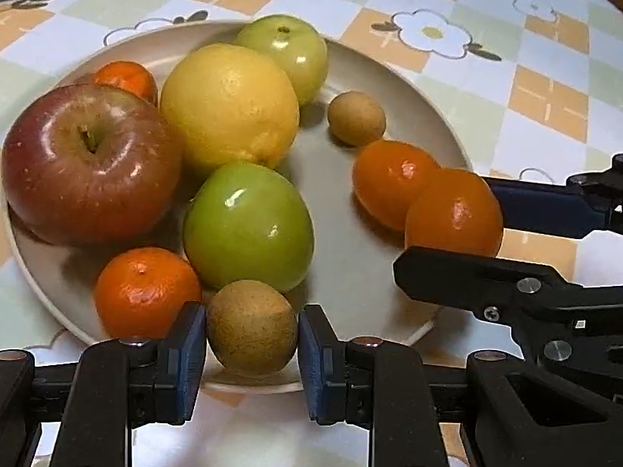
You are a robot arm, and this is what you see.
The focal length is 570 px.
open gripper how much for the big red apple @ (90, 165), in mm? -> Approximately 64 mm.
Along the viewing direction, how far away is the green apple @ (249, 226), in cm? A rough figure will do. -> Approximately 19 cm.
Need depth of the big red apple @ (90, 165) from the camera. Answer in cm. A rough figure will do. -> Approximately 18 cm.
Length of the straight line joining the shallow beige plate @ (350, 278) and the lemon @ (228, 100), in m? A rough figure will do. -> Approximately 0.08 m.
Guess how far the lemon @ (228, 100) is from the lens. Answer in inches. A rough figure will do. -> Approximately 8 in.
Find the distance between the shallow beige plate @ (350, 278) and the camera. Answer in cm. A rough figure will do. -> Approximately 22 cm.
